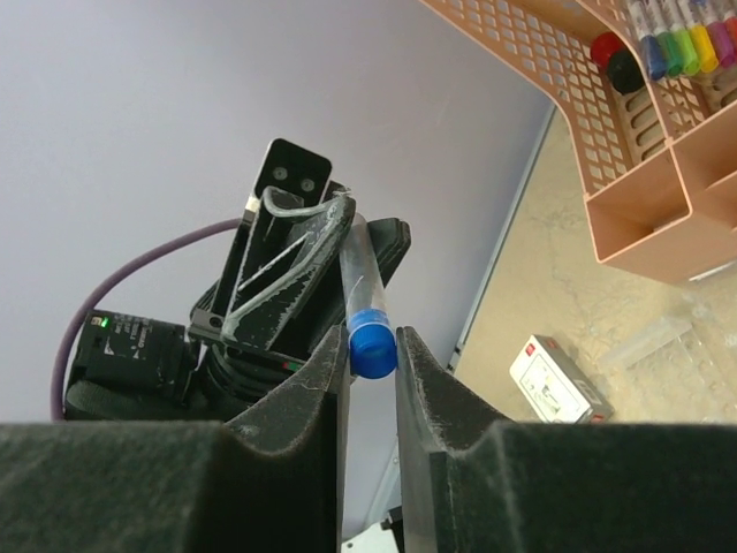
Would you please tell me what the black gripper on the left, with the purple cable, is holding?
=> It is holding a clear tube with a blue cap.
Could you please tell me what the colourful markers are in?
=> The peach-coloured plastic organizer.
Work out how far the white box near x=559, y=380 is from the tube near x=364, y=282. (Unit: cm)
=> Around 39.4 cm
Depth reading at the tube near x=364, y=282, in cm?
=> Around 15.7 cm
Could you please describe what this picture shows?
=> Two robot grippers meet at a clear tube with a blue cap, above a beige surface with a small white box, a clear plastic item and a peach-coloured organizer holding colourful markers.
